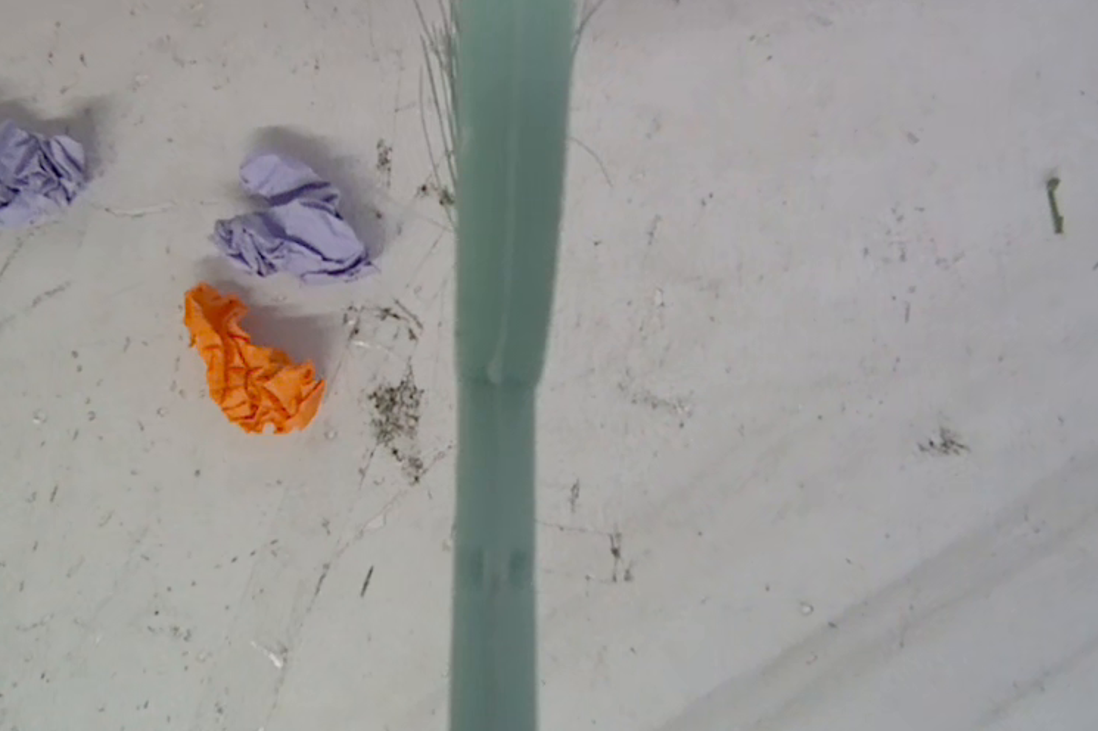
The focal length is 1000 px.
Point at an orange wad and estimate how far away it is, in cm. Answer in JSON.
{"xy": [252, 360], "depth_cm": 27.1}
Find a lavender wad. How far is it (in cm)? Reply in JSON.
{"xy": [296, 224], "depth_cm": 28.5}
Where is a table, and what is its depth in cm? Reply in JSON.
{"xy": [1075, 644], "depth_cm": 28.2}
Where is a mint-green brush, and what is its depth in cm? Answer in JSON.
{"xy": [515, 33], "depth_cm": 8.6}
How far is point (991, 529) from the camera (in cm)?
28.3
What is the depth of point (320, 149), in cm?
28.7
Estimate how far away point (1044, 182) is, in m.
0.287
